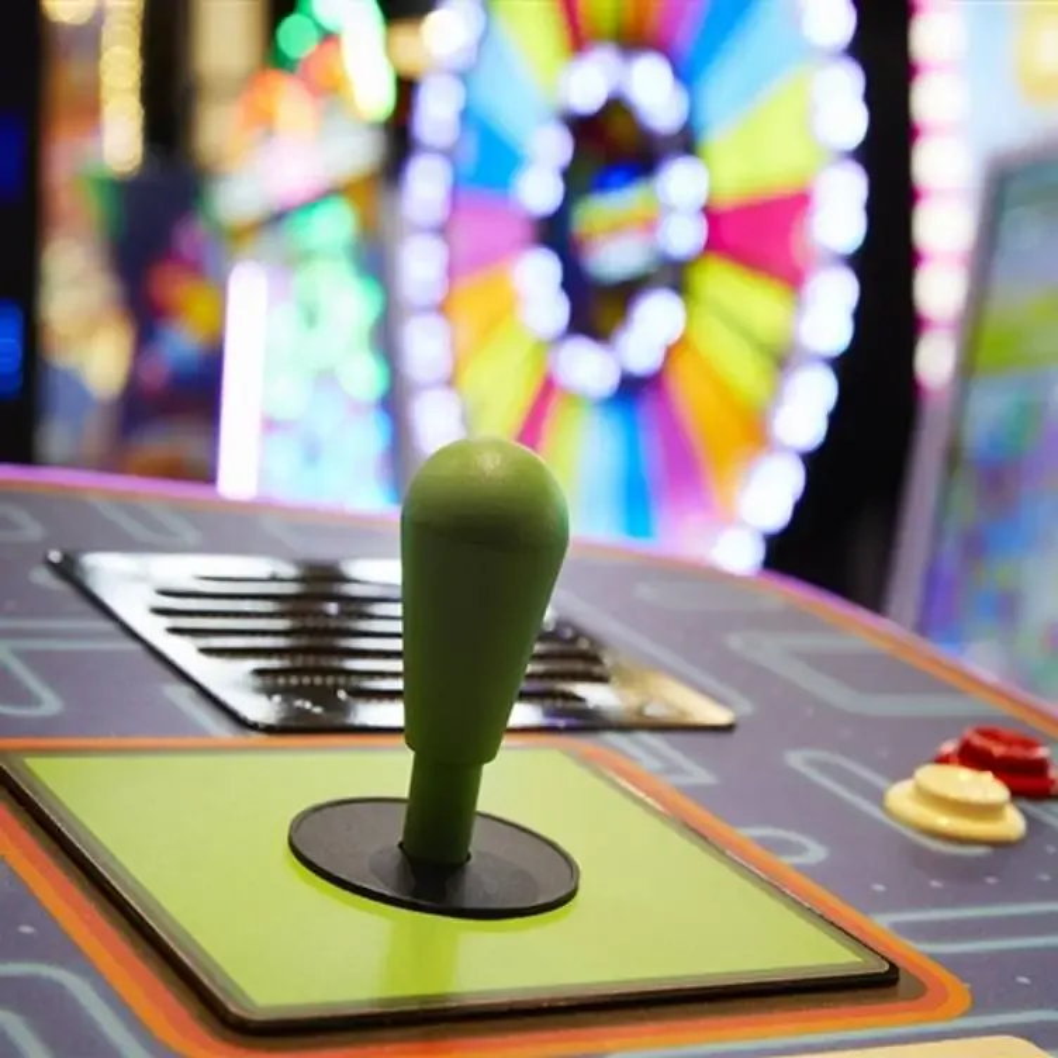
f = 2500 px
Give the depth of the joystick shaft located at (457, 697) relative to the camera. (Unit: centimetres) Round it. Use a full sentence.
The camera is separated from the joystick shaft located at (457, 697) by 40 cm.

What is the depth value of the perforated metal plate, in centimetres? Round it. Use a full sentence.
From the viewpoint of this photo, the perforated metal plate is 53 cm away.

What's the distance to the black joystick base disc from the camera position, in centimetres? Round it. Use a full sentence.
The distance from the camera to the black joystick base disc is 41 cm.

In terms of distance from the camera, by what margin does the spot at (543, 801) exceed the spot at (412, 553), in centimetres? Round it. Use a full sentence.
The spot at (543, 801) is farther from the camera than the spot at (412, 553) by 7 cm.

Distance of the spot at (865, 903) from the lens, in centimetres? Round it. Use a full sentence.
From the look of it, the spot at (865, 903) is 44 cm from the camera.

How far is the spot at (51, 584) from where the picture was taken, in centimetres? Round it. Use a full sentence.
The scene depth at the spot at (51, 584) is 54 cm.

